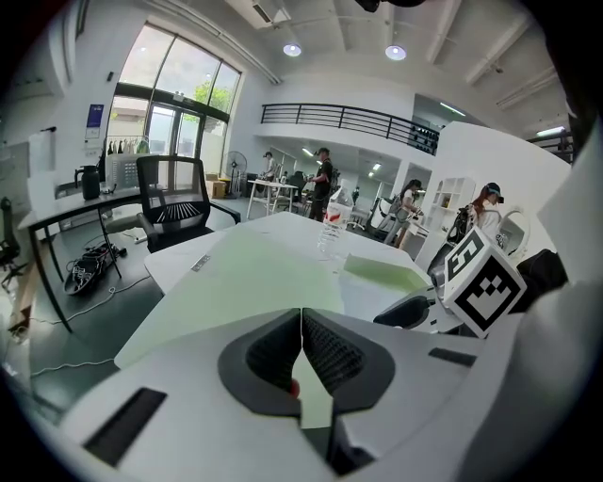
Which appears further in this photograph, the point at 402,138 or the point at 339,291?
the point at 402,138

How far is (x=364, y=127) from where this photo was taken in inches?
152.66

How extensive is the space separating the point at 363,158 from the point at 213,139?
5668 millimetres

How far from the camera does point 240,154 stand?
4240 millimetres

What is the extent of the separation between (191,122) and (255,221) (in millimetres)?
5213

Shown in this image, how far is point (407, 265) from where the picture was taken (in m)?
0.515

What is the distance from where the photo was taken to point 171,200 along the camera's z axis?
0.766 m

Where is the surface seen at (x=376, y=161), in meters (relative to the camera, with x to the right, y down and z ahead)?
(3.034, -3.071, 4.865)

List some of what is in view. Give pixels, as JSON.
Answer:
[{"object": "folder cover", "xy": [245, 273]}, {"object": "clear water bottle", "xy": [332, 231]}]

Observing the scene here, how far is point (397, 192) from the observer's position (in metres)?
4.139

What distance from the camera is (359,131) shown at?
394.4 cm

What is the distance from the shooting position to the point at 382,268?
35.2 cm

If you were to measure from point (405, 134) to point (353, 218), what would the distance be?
3.507 meters

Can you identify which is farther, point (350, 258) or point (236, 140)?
point (236, 140)

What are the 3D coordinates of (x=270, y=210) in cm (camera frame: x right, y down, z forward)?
(-82.3, -83.1, 405.1)

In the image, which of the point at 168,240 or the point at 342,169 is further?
the point at 342,169

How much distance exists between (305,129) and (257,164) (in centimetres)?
259.0

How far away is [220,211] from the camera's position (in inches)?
121.64
